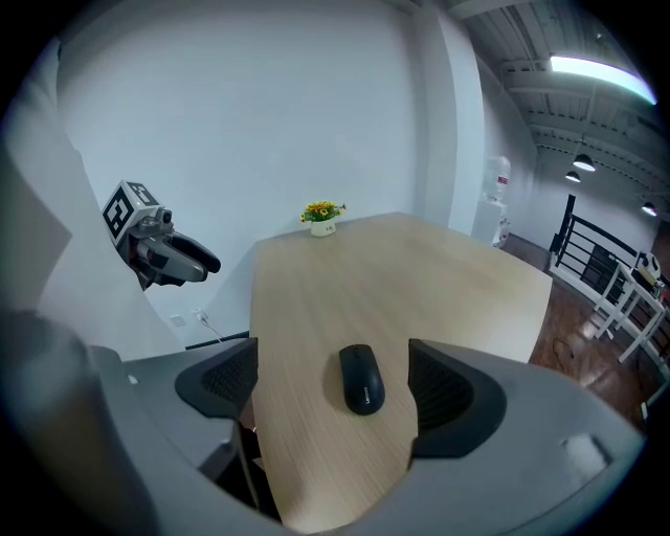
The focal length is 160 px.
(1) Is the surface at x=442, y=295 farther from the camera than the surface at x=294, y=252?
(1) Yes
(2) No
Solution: (2) No
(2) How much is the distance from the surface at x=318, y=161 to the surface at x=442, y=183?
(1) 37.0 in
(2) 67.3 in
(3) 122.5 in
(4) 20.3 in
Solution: (1) 37.0 in
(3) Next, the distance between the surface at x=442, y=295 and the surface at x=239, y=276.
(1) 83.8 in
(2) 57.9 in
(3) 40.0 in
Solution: (3) 40.0 in
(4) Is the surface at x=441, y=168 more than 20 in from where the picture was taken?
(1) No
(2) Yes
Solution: (2) Yes
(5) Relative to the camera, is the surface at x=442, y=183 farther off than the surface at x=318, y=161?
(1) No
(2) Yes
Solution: (2) Yes
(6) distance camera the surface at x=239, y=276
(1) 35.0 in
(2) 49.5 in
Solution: (1) 35.0 in
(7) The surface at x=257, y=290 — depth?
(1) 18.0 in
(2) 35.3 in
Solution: (1) 18.0 in
